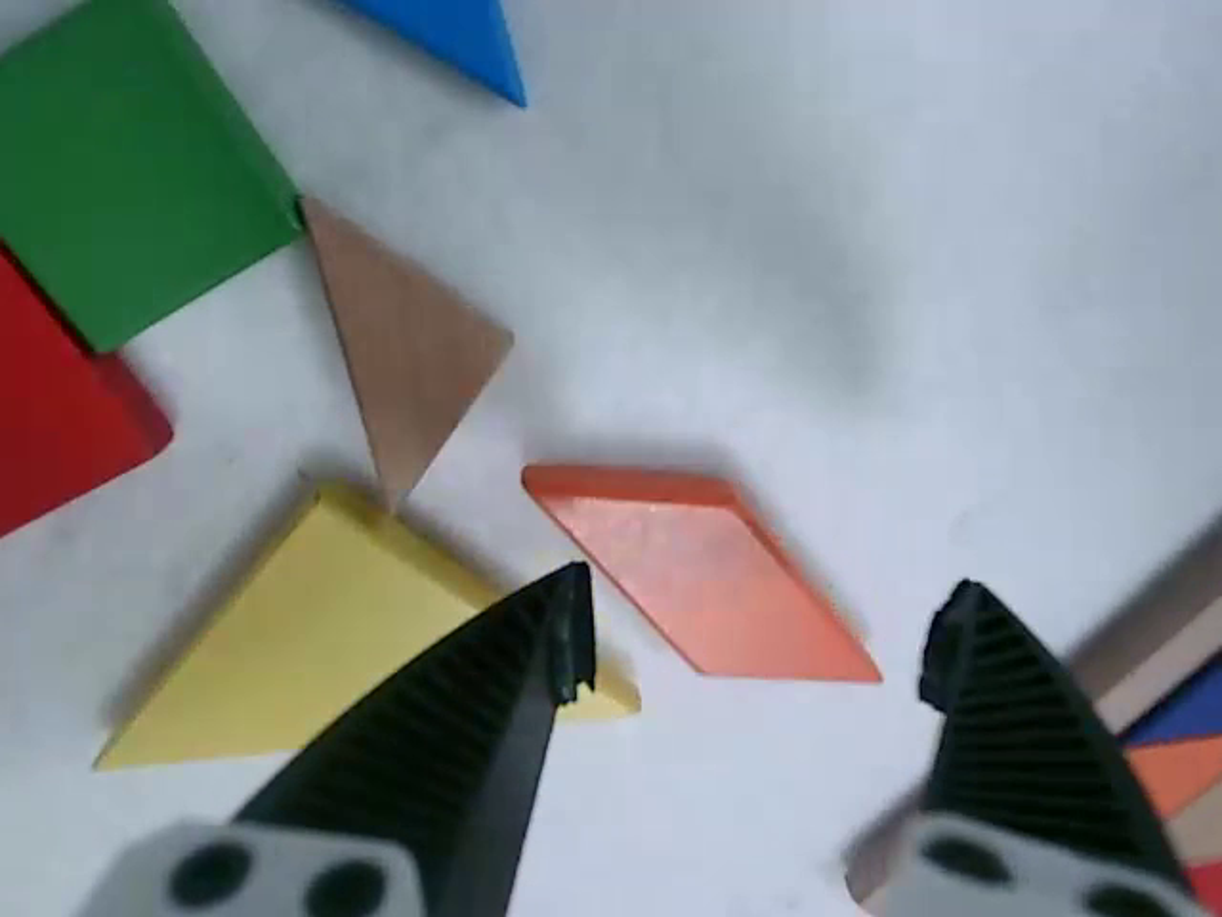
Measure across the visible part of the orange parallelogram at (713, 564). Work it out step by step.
Real size ~ 2.9 cm
Edges: (652, 622), (759, 521)
Apparent size = sqrt((759 - 652)**2 + (622 - 521)**2) = 147 px
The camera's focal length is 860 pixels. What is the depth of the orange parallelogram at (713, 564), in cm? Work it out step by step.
Distance = focal length * real size / apparent size = 860 * 2.9 / 147 = 17.0 cm
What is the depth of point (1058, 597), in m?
0.18
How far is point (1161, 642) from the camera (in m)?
0.19
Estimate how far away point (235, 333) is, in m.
0.13
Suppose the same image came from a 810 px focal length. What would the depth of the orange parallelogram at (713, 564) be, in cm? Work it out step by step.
Distance = focal length * real size / apparent size = 810 * 2.9 / 147 = 16.0 cm
